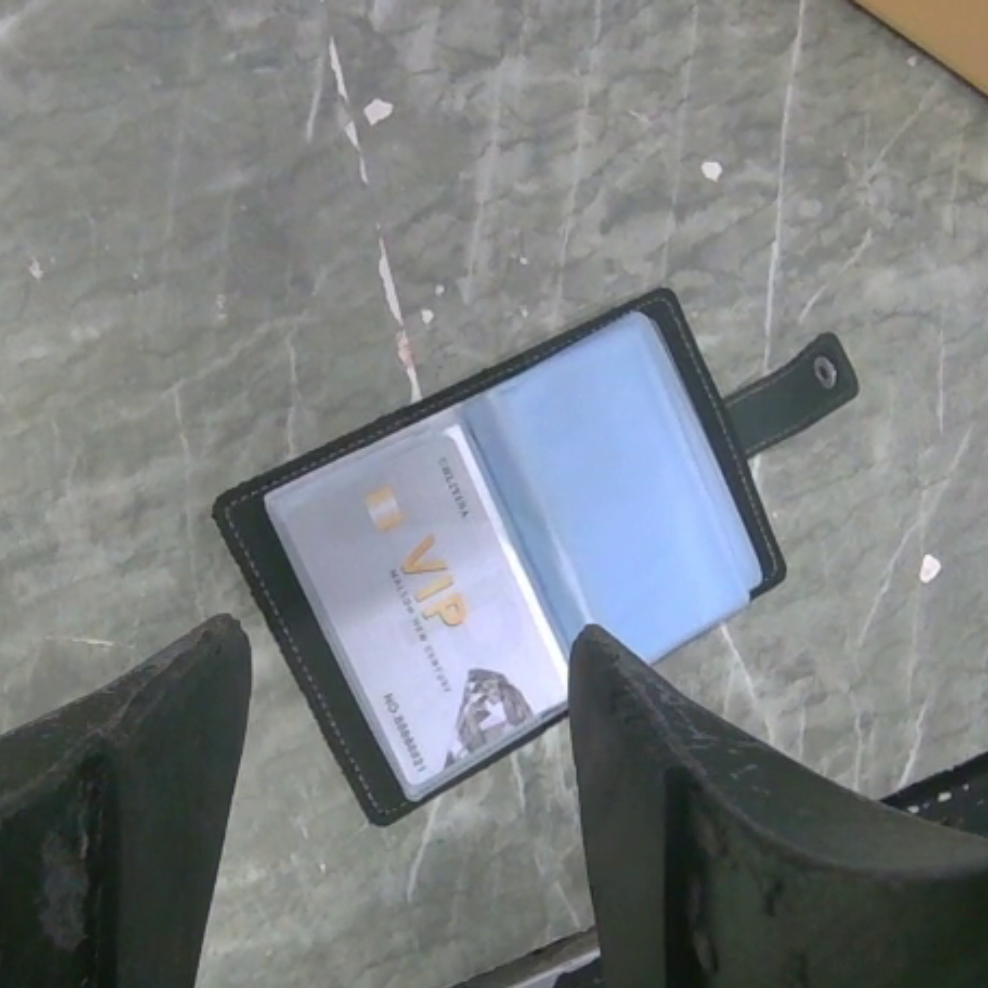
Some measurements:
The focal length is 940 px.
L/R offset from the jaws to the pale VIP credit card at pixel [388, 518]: 0.4 inches to the left
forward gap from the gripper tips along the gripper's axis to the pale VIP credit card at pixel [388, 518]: 3.4 inches
